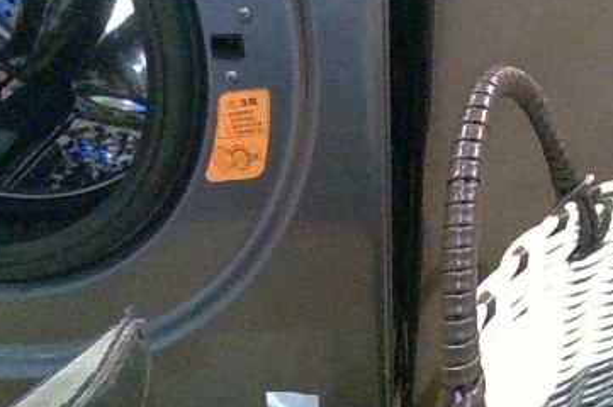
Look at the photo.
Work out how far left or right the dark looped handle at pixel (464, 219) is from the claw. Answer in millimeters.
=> right by 26 millimeters
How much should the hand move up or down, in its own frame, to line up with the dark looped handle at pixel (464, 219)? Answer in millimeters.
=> down by 46 millimeters
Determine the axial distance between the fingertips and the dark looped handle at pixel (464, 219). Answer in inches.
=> 3.8 inches
